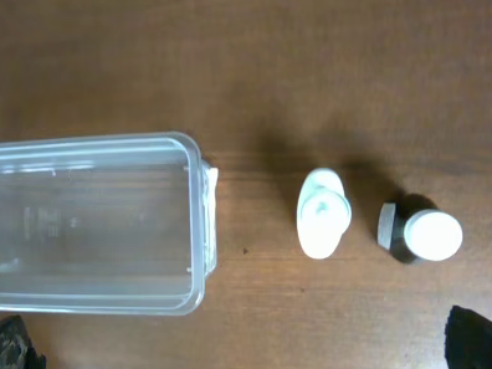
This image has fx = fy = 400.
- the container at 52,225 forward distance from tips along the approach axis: 29.6cm.
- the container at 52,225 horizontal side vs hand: Left.
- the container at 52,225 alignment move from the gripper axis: 17.9cm to the left, 13.7cm down.
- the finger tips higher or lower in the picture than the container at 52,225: Lower.
